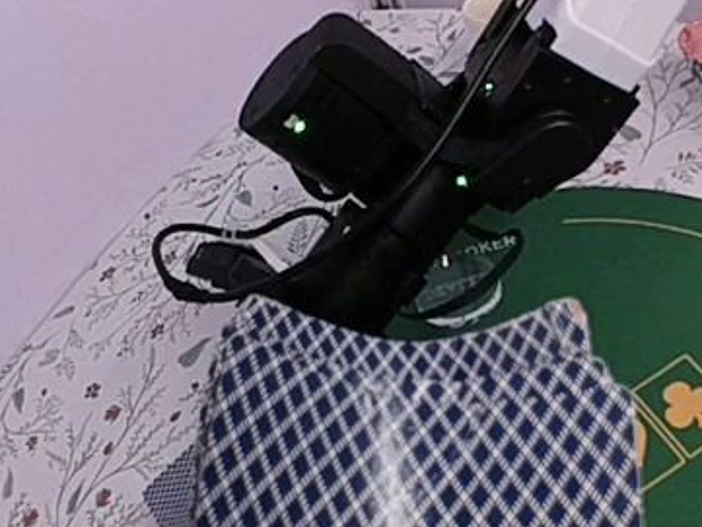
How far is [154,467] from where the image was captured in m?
0.435

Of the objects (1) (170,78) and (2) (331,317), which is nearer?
(2) (331,317)

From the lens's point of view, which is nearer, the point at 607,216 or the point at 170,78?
the point at 607,216

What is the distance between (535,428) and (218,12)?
717mm

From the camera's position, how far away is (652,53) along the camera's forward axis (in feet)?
0.837

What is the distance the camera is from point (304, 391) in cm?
8.4

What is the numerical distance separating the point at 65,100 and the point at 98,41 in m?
0.066

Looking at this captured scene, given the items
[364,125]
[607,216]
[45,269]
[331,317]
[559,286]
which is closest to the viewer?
[364,125]

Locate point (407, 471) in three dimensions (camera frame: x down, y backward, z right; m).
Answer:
(0.025, -0.077, 0.007)

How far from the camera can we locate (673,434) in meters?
0.320

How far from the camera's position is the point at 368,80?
10.96 inches

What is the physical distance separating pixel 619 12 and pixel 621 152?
0.274 meters

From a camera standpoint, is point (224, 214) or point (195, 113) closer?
point (224, 214)

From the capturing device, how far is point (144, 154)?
675 millimetres

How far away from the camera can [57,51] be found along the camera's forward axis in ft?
1.873

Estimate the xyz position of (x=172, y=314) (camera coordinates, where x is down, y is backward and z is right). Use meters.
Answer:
(0.040, -0.541, -0.150)

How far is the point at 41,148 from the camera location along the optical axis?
0.581 metres

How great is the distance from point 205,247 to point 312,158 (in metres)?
0.128

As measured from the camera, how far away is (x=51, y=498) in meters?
0.448

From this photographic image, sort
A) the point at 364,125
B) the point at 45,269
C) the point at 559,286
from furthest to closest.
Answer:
the point at 45,269
the point at 559,286
the point at 364,125

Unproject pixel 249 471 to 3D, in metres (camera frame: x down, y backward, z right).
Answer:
(0.025, -0.077, -0.013)

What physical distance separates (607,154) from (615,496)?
473 millimetres

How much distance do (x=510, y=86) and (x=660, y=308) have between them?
196mm
